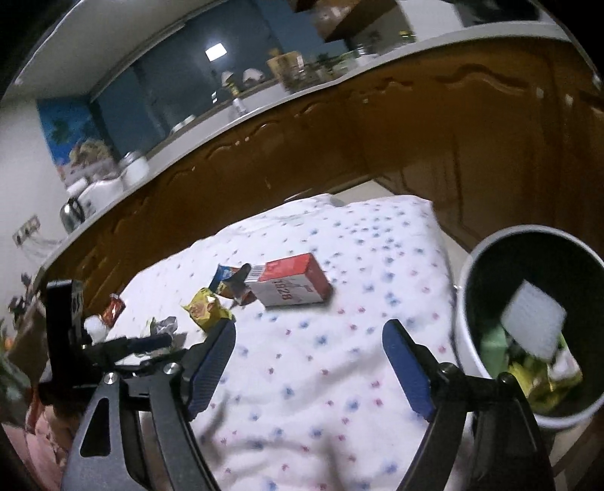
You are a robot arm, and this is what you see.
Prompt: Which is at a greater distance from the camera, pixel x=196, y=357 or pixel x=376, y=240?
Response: Pixel x=376, y=240 is further away.

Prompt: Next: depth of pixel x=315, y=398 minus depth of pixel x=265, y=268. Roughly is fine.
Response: I'd say -10 centimetres.

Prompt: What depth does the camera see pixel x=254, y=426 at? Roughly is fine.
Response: I'd say 16 centimetres.

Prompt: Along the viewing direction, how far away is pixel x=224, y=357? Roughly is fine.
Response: Depth: 10 centimetres.

